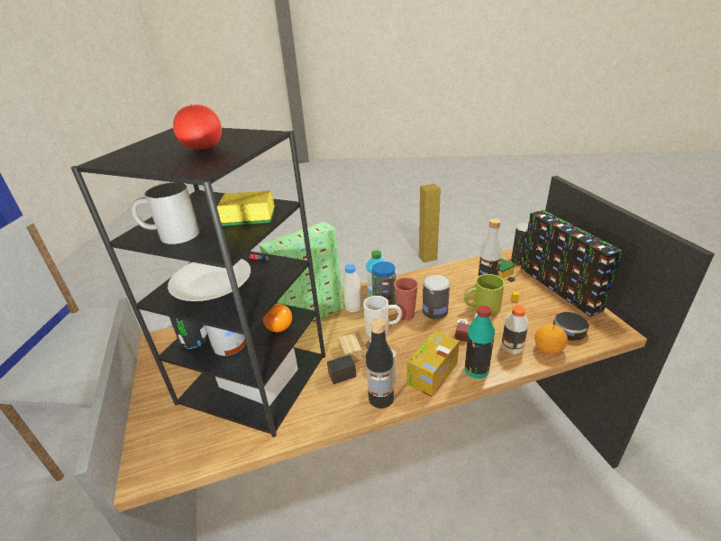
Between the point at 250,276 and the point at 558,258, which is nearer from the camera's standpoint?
the point at 250,276

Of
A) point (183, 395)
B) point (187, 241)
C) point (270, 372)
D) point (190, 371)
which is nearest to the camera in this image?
point (187, 241)

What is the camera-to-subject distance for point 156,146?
78.9 centimetres

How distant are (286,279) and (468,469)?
3.374 ft

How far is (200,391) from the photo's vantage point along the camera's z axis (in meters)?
1.055

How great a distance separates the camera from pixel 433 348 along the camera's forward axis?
103.4 centimetres

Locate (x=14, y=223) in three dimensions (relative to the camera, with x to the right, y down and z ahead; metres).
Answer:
(-1.099, -0.151, 1.379)

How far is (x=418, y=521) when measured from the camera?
1.362 m

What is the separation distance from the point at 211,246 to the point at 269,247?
337 mm

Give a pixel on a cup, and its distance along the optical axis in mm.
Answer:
(406, 297), 1189 mm

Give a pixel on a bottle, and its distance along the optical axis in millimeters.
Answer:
(491, 251), 1256 millimeters

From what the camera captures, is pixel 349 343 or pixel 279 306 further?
pixel 349 343

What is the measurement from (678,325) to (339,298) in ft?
2.964

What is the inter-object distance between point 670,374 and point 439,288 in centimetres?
128.6

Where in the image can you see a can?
[435,297]

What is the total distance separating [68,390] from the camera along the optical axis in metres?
1.290

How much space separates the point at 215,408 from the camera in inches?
39.80

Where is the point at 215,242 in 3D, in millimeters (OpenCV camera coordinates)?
(-258, -49, 772)

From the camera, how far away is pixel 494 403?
1.723 metres

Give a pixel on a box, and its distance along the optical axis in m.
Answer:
[570,261], 1.223 m

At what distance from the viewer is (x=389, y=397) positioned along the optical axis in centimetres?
98.2
